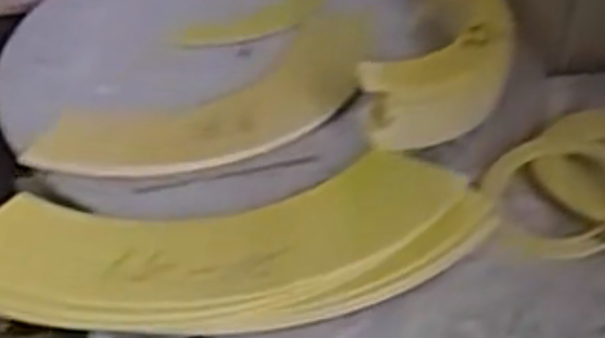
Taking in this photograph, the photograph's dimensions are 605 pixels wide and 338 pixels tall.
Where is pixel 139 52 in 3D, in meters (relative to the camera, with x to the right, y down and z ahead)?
(-0.142, -0.102, 0.942)

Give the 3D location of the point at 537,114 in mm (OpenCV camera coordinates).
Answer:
(185, -43, 858)

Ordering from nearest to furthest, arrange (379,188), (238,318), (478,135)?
(238,318), (379,188), (478,135)

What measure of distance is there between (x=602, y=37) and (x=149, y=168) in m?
0.381

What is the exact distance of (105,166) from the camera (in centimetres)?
78.8

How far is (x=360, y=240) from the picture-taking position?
2.314ft

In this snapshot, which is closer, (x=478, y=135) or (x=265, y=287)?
(x=265, y=287)

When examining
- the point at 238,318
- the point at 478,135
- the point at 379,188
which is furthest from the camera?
the point at 478,135

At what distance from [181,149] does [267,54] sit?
160 mm

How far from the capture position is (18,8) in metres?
0.998

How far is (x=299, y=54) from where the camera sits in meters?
0.863

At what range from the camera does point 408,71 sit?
80.8 centimetres

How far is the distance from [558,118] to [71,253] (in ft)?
1.315

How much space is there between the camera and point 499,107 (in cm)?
82.8

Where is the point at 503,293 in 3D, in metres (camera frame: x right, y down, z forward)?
(0.129, 0.080, 0.703)

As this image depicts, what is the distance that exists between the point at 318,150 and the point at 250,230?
11.9cm

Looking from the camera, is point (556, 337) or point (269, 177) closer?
point (556, 337)

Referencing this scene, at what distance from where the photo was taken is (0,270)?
67.5cm

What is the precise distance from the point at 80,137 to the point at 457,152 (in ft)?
0.932

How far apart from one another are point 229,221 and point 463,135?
201 mm

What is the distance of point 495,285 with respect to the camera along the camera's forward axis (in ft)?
2.324

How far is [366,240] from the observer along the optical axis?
0.706 meters

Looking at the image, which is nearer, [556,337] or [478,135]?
[556,337]
